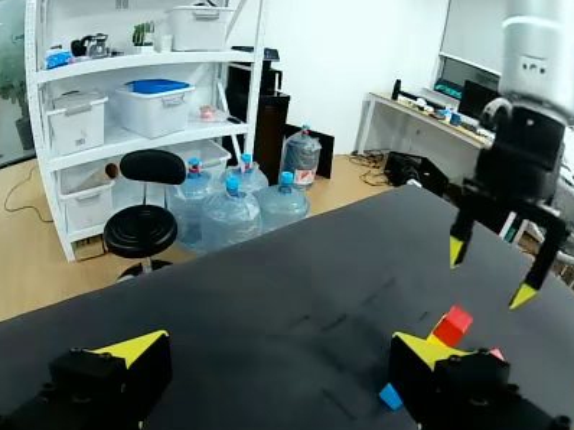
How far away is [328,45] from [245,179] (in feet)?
4.636

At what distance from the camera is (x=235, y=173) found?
1484 mm

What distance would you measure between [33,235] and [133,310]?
1.706m

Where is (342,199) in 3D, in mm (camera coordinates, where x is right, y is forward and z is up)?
(405, 2191, 111)

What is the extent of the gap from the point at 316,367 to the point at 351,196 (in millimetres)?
1981

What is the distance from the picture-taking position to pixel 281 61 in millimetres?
1990

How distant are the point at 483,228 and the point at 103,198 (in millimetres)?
1571

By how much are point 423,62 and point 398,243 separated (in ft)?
9.465

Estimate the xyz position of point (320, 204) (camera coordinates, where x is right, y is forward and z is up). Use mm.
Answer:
(233, 2087, 75)

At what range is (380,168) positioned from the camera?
285.5 centimetres

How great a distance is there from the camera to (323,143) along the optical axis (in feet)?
7.373

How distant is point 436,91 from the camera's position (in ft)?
8.621

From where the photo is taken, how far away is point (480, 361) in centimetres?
7.1

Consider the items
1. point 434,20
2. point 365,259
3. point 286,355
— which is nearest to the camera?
point 286,355

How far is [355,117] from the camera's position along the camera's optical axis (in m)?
2.674

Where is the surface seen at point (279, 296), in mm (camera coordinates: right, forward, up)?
(-11, 436, -120)

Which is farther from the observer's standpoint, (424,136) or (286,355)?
(424,136)

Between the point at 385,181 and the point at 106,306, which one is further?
the point at 385,181

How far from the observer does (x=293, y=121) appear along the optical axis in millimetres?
2346

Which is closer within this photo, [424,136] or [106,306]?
[106,306]

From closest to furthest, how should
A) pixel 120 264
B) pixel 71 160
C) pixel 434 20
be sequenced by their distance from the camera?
pixel 71 160 < pixel 120 264 < pixel 434 20

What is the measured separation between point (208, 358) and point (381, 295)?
28.7 centimetres

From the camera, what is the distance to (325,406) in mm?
298
